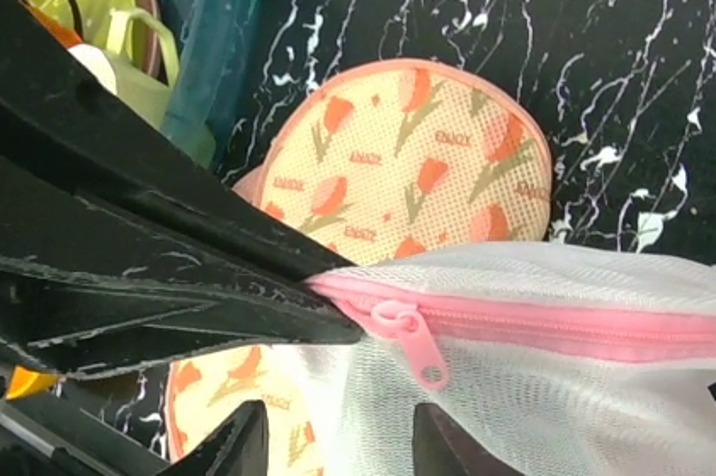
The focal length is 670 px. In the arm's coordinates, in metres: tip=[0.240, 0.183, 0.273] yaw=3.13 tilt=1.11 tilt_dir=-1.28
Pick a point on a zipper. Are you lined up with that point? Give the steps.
Zipper: pixel (407, 318)
Where the gripper would land if lowered vertically: (398, 416)
Offset right in the image ≈ 0.015 m
Offset up in the image ≈ 0.021 m
Image right, in the arm's axes = (cos(yaw), sin(yaw)) = (cos(3.13), sin(3.13)) = (-1.000, 0.012)
Image up, in the arm's axes = (-sin(yaw), cos(yaw)) = (-0.012, -1.000)
Move = offset right · image right + offset up · image up = 0.015 · (-1.000, 0.012) + 0.021 · (-0.012, -1.000) = (-0.015, -0.021) m
New position = tip + move = (0.240, 0.183) + (-0.015, -0.021) = (0.225, 0.162) m
Distance to move = √((-0.015)² + (-0.021)²) = 0.026 m
Lined up (within 0.02 m)? 0.026 ≥ 0.02, so no
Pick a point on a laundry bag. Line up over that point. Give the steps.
Laundry bag: pixel (572, 357)
Where the gripper would land if lowered vertically: (398, 416)
Offset right in the image ≈ 0.045 m
Offset up in the image ≈ 0.014 m
Image right, in the arm's axes = (cos(yaw), sin(yaw)) = (cos(3.13), sin(3.13)) = (-1.000, 0.012)
Image up, in the arm's axes = (-sin(yaw), cos(yaw)) = (-0.012, -1.000)
Move = offset right · image right + offset up · image up = 0.045 · (-1.000, 0.012) + 0.014 · (-0.012, -1.000) = (-0.045, -0.013) m
New position = tip + move = (0.240, 0.183) + (-0.045, -0.013) = (0.195, 0.170) m
Distance to move = √((-0.045)² + (-0.013)²) = 0.047 m
Already lined up (within 0.02 m)? 0.047 ≥ 0.02, so no
